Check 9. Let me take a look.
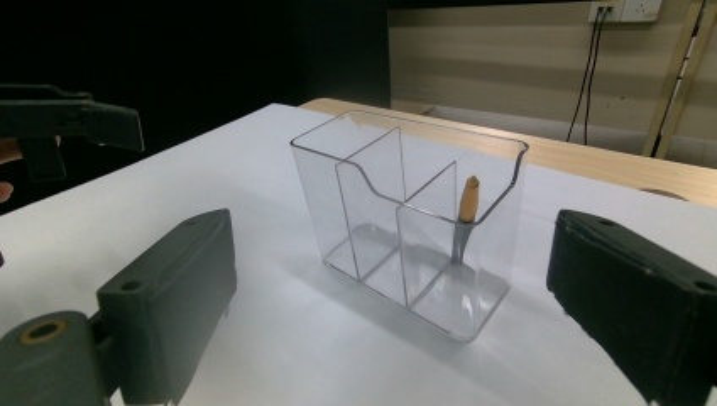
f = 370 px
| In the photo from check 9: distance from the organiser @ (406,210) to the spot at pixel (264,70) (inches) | 39.3 |
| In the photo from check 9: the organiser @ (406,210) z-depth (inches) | 7.2 |
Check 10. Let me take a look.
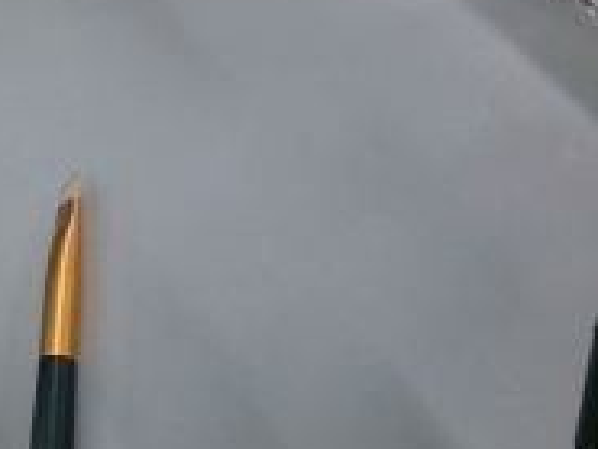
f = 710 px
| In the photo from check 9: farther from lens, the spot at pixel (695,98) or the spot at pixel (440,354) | spot at pixel (695,98) |
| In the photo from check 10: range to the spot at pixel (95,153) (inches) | 6.2 |
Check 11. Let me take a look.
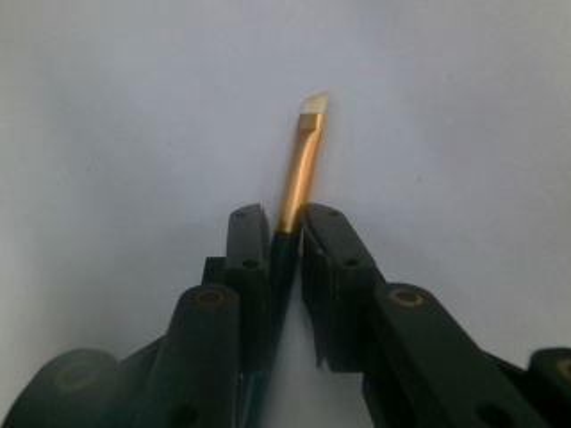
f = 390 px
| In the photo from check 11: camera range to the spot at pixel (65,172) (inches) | 4.5 |
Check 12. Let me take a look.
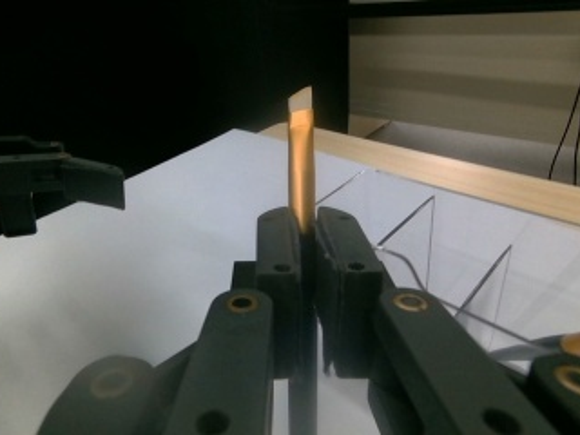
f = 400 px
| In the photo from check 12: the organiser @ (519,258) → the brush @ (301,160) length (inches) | 6.0 |
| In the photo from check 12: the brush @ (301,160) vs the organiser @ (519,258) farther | organiser |
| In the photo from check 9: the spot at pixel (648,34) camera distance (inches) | 42.4 |
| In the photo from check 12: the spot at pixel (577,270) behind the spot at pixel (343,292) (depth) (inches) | 4.1 |
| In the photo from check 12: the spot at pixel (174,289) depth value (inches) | 12.6 |
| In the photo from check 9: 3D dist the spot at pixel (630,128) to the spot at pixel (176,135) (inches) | 55.8 |
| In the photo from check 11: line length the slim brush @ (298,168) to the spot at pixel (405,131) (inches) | 1.3 |
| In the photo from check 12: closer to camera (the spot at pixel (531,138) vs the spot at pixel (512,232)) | spot at pixel (512,232) |
